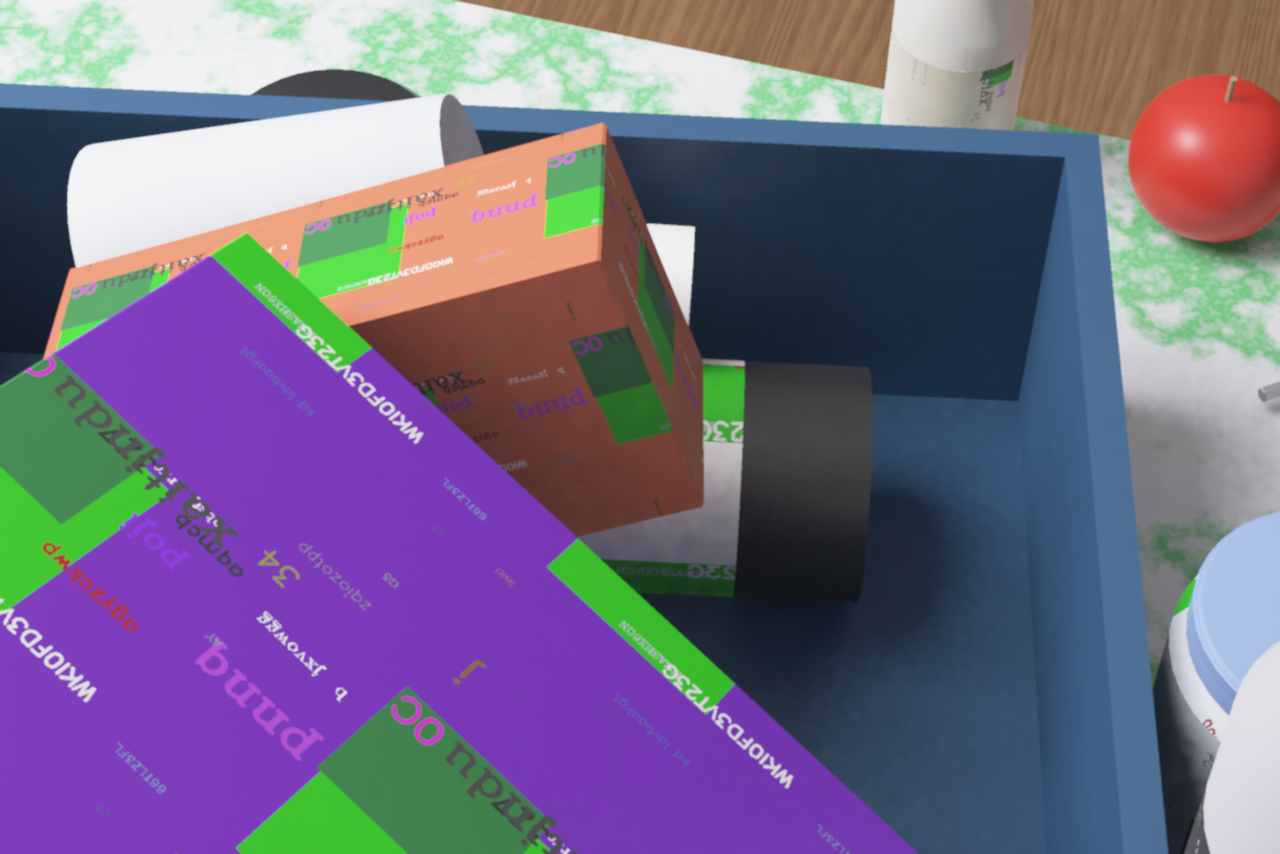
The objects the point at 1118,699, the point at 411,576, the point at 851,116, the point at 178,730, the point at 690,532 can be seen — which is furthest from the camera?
the point at 851,116

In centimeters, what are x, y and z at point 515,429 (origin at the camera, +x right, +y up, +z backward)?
(-3.4, -0.1, -72.9)

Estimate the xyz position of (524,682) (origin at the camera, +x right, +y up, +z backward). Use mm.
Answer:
(-27, -61, -633)

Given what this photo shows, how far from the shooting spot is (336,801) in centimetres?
58.6

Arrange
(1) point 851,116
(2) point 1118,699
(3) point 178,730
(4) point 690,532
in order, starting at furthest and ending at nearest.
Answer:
(1) point 851,116 > (4) point 690,532 > (2) point 1118,699 > (3) point 178,730

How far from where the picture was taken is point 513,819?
0.61 metres

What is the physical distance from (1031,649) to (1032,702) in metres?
0.02

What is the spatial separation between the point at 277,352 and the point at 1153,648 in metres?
0.34

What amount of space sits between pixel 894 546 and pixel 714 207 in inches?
5.07

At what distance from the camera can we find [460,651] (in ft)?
2.06

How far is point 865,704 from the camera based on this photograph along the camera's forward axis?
849 mm

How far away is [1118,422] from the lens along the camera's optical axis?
0.77 m

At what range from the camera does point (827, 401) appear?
832 millimetres

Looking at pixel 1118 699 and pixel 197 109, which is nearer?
pixel 1118 699

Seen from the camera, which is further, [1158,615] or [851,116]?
[851,116]

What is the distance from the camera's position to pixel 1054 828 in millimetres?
800

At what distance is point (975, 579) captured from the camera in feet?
2.90

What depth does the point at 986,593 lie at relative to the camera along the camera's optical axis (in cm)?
87.9

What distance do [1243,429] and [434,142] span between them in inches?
12.64

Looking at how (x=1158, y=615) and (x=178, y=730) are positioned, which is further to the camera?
(x=1158, y=615)

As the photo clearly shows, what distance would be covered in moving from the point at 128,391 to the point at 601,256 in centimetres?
13.3

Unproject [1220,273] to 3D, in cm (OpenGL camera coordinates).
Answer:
(21.4, 5.7, -98.3)

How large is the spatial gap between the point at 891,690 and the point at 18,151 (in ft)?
1.09
